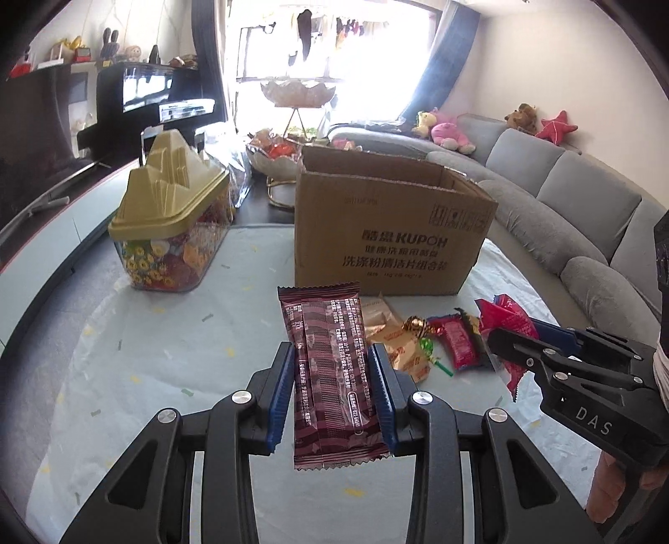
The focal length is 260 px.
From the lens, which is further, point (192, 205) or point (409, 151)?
point (409, 151)

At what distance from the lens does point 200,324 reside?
0.842 ft

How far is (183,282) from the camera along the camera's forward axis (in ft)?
0.941

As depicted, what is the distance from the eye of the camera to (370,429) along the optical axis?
0.335ft

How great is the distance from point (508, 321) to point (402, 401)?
0.112m

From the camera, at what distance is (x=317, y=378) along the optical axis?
116 mm

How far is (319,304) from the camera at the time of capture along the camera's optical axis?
13.8 centimetres

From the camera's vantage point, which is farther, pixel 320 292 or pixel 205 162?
pixel 205 162

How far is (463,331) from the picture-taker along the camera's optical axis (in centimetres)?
26.6

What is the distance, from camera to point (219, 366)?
0.221 meters

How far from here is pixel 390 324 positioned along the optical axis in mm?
261

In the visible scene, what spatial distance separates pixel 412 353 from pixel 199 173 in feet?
1.114

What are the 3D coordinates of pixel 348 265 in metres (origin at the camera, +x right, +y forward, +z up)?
(0.019, 0.284, 0.022)

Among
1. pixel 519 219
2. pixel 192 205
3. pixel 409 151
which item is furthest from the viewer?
pixel 409 151

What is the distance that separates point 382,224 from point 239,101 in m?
4.322

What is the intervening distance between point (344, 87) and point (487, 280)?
4151mm

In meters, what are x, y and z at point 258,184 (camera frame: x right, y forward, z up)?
(-0.195, 0.630, 0.267)

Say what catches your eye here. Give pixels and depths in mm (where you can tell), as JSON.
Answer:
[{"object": "table", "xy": [167, 356], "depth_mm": 218}, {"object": "long dark maroon snack bar", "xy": [330, 368], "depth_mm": 118}, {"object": "tiered snack stand", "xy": [293, 126], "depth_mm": 662}, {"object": "red packet", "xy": [508, 318], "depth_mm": 138}, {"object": "grey curved sofa", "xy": [586, 201]}, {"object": "gold peaked lid", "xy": [172, 218], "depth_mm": 233}]
